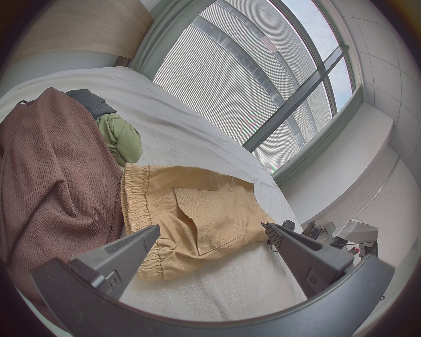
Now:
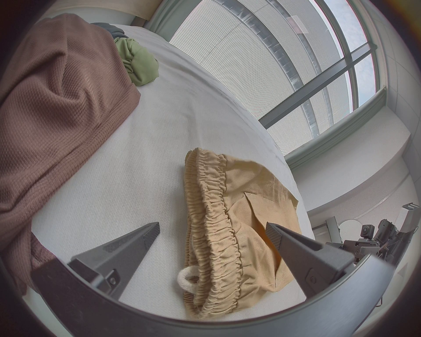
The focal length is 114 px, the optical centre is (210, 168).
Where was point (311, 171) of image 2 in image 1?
[301, 183]
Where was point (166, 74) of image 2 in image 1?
[149, 139]
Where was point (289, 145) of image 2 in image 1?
[276, 163]
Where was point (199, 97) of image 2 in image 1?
[181, 156]
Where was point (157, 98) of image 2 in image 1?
hidden
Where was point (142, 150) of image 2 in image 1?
hidden
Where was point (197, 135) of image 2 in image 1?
hidden
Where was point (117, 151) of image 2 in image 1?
hidden
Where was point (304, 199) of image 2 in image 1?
[299, 211]
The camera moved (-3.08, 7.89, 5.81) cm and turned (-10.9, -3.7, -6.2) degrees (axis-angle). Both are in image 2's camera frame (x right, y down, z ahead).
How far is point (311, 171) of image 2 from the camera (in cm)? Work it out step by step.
Match in image 1: (301, 183)
Lens distortion: too large to triangulate
Depth by eye ≈ 148.9 cm
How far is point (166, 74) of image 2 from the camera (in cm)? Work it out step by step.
Match in image 1: (149, 139)
Lens distortion: too large to triangulate
Depth by eye ≈ 22.1 cm
